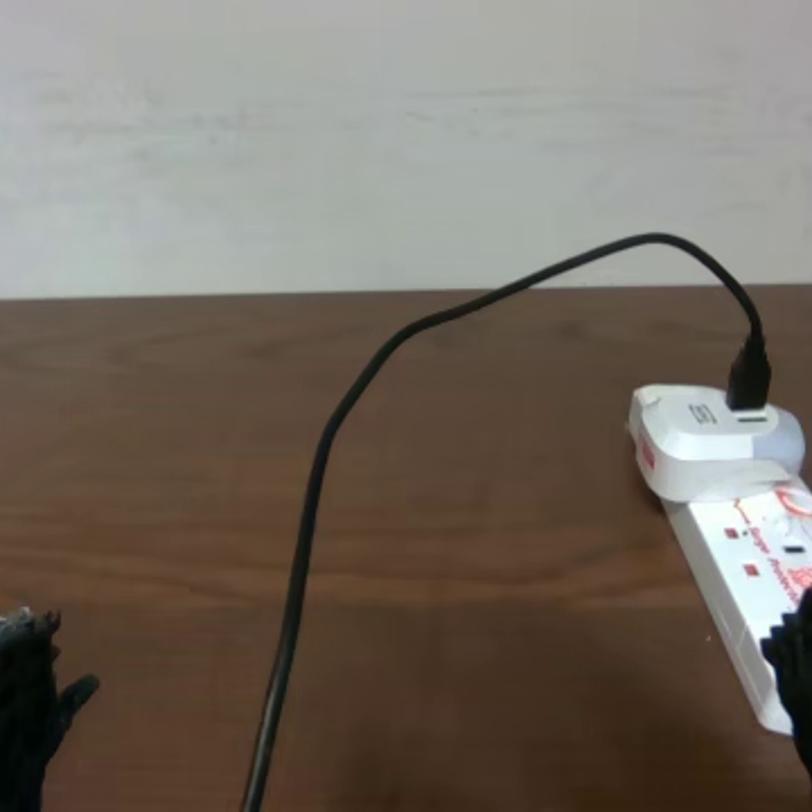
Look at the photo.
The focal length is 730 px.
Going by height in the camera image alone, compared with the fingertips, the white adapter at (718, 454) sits higher.
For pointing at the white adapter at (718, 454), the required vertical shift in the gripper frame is down.
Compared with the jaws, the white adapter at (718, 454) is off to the right.
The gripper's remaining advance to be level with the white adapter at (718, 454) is 21.1 cm.
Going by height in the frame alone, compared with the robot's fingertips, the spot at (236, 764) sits lower.
